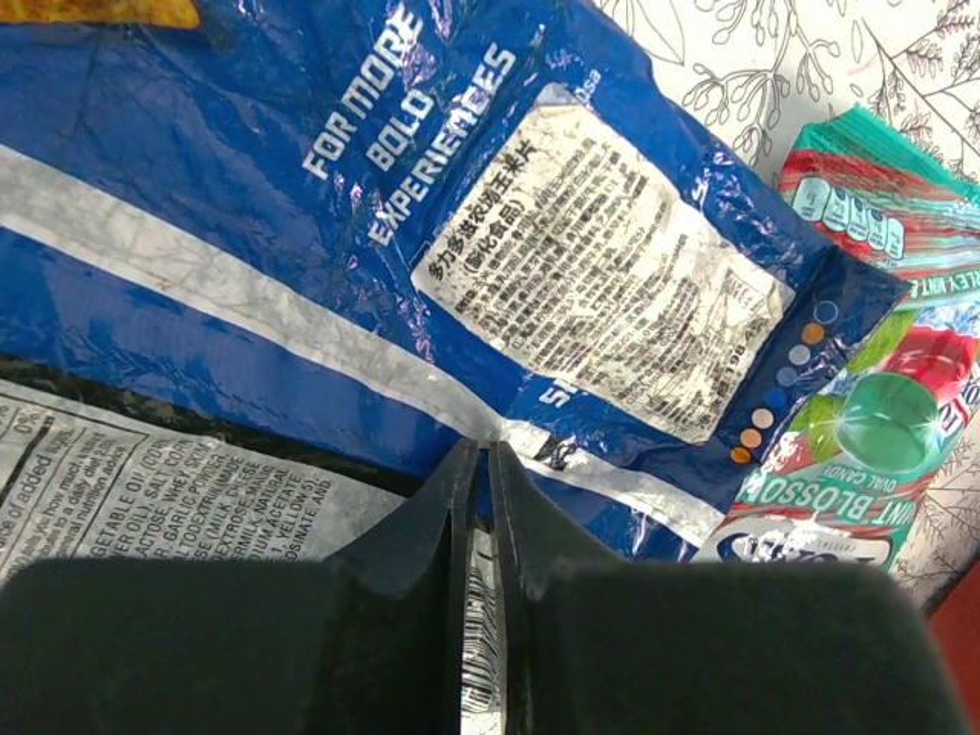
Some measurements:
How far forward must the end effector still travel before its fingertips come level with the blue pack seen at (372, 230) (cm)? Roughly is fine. 2
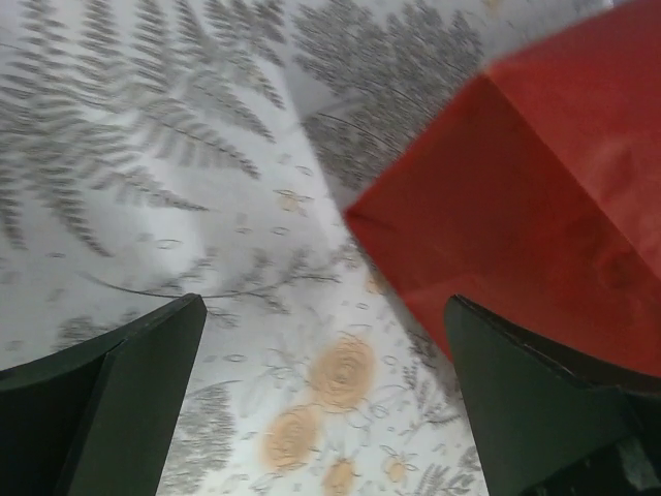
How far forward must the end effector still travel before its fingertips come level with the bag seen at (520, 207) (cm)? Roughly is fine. 1
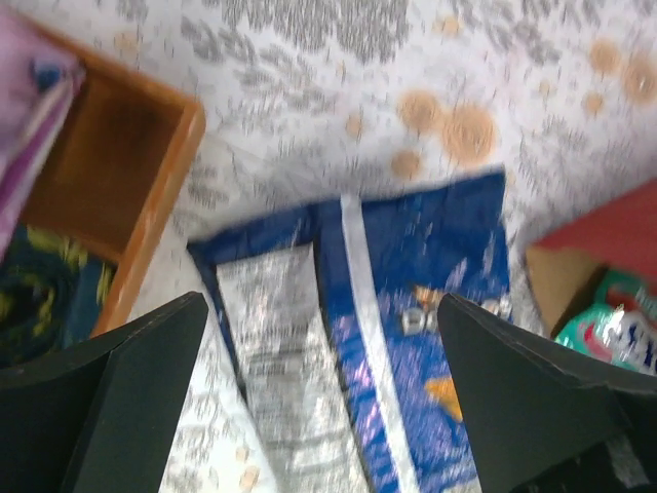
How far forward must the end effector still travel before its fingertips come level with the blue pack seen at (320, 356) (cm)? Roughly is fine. 2
